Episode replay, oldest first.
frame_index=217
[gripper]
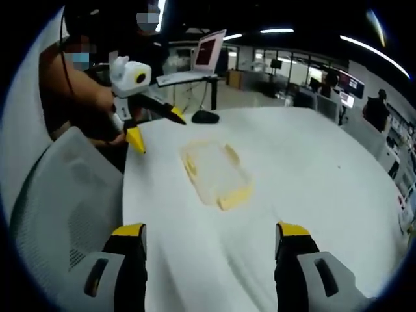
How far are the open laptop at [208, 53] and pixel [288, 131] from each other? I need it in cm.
~53.8cm
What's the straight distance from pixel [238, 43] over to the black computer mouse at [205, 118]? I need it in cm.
~585.0cm
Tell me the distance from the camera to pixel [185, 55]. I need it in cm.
~425.8cm
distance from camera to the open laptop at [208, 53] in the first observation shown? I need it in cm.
~54.9cm
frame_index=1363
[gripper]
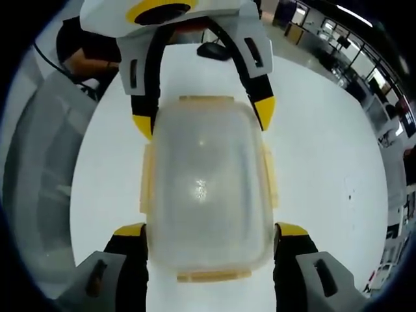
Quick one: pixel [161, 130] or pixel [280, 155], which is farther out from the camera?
Pixel [280, 155]
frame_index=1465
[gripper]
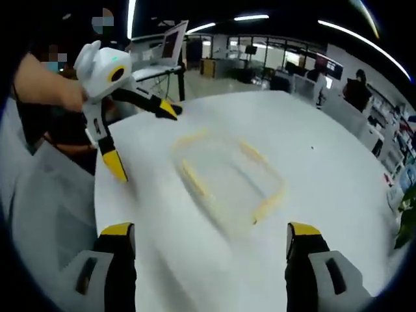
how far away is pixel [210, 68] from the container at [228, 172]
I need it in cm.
~495.3cm
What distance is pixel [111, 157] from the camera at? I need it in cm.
~15.6cm
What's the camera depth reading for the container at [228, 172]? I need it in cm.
~28.2cm
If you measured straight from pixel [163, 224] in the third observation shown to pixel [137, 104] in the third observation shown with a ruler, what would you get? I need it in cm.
~21.5cm
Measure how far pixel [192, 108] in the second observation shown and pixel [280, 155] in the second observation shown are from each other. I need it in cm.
~15.8cm
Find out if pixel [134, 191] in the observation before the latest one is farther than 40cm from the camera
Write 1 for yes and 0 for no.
0
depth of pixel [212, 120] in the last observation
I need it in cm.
~44.4cm
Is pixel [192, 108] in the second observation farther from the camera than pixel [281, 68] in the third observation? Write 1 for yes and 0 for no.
0
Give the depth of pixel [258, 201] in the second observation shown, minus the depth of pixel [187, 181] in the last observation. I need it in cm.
-13.9cm
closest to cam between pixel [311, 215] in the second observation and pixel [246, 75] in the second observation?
Pixel [246, 75] in the second observation
